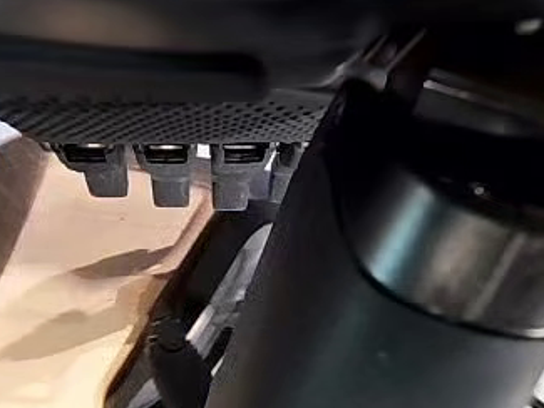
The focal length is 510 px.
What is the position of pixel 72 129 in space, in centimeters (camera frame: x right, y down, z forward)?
(-3.2, -1.2, 8.0)

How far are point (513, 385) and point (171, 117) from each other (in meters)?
0.054

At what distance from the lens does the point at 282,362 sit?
2.47 inches

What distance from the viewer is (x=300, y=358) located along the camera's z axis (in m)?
0.061

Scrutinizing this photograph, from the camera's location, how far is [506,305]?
2.14 inches

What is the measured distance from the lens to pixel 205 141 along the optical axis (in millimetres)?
82

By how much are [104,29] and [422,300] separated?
0.142 feet

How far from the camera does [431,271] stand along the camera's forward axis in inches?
2.09

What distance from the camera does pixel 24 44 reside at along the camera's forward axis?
0.176 feet

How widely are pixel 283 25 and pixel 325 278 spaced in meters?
0.027

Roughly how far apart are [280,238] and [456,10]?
31mm

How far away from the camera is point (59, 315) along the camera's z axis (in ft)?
1.094

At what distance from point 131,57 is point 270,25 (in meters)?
0.016

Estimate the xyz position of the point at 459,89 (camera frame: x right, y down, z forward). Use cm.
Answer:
(1.8, -1.1, 5.5)

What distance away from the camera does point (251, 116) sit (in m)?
0.072

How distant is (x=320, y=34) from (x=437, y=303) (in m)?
0.030

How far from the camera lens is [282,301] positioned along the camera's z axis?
0.208 feet

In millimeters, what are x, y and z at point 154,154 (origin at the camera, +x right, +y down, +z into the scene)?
(-30, -12, 127)
